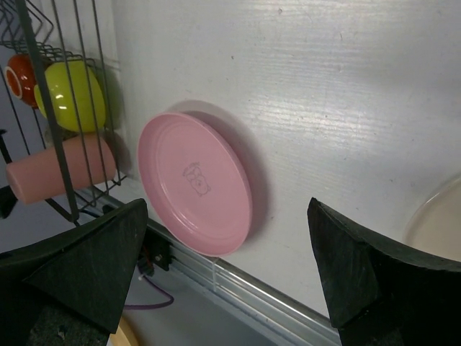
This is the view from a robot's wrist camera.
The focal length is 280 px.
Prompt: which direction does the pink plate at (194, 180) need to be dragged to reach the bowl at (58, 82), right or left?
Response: left

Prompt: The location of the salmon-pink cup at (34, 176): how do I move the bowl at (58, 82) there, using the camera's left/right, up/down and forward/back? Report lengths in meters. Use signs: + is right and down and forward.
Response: [-0.039, 0.127, 0.008]

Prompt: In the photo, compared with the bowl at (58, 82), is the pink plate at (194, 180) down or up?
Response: down

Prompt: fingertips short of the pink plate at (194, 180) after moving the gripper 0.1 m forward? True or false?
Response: true

